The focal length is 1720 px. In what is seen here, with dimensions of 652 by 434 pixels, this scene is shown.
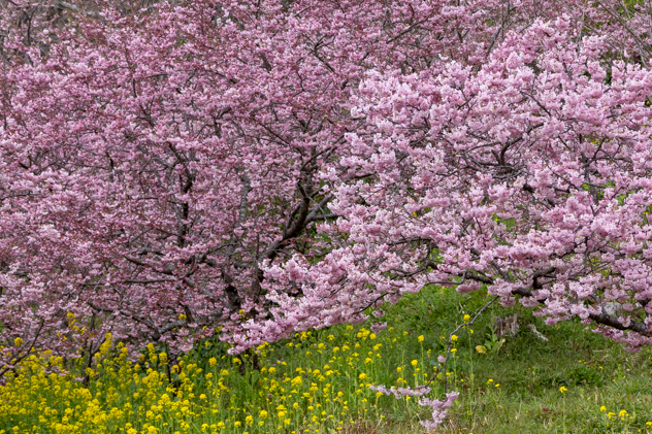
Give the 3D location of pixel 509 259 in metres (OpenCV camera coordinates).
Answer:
(0.91, 0.21, 8.50)

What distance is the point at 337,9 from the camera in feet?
52.5

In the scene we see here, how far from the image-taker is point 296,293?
51.7ft

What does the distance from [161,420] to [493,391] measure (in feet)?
8.72

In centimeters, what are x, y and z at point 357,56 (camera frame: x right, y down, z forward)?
(29, -146, 1556)

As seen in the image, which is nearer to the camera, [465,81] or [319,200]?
[465,81]

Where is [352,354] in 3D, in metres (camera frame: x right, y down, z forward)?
(0.24, 1.23, 15.45)

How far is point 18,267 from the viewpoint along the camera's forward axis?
1584 cm

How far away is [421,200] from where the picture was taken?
945cm

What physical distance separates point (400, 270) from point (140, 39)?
6.58 meters

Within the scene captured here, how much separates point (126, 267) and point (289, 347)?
6.32 ft

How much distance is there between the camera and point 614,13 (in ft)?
42.9

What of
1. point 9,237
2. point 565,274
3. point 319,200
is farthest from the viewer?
point 319,200

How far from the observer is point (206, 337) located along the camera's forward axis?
16.6 m

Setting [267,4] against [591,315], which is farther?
[267,4]

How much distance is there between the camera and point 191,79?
16202 millimetres

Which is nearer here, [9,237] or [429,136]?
[429,136]

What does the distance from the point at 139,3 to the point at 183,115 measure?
1266cm

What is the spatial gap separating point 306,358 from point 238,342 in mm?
4264

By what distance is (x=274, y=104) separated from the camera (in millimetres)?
14963

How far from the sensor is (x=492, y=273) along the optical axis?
30.2 feet

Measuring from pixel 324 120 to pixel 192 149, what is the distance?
1.39 metres

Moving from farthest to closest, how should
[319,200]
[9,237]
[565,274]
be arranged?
1. [319,200]
2. [9,237]
3. [565,274]
